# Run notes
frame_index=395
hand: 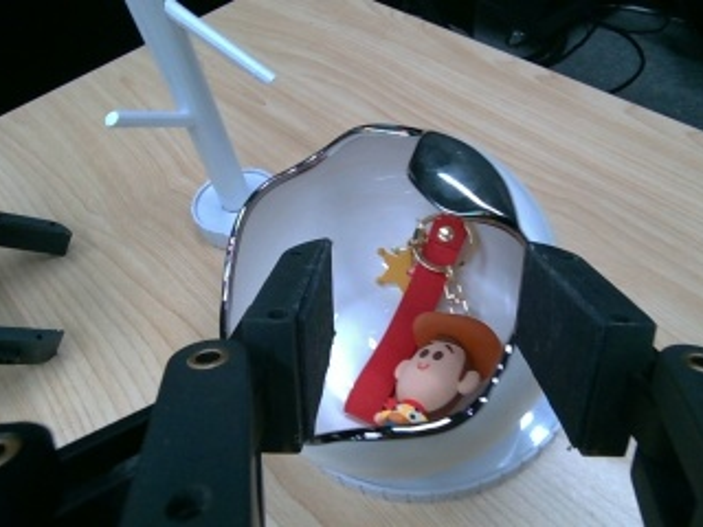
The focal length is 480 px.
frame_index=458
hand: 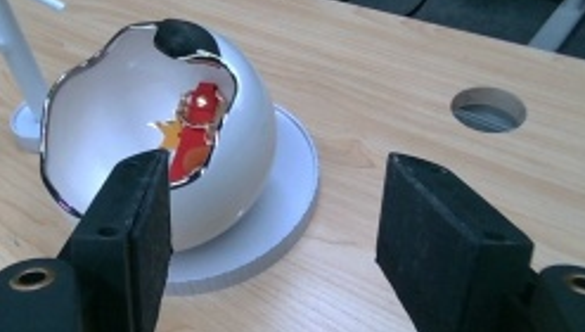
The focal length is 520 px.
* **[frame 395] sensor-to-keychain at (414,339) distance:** 0.21 m
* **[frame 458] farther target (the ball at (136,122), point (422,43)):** Point (422,43)
